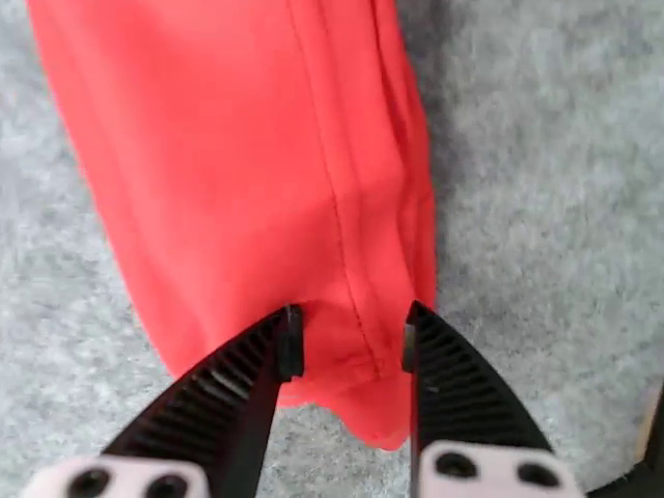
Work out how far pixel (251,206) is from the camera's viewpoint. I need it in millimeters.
about 127 mm
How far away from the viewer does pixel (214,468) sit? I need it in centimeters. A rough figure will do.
about 8 cm
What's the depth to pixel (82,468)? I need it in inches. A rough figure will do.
about 3 in
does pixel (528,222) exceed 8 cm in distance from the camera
yep
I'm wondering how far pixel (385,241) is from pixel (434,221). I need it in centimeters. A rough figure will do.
about 2 cm
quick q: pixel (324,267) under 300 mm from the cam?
yep
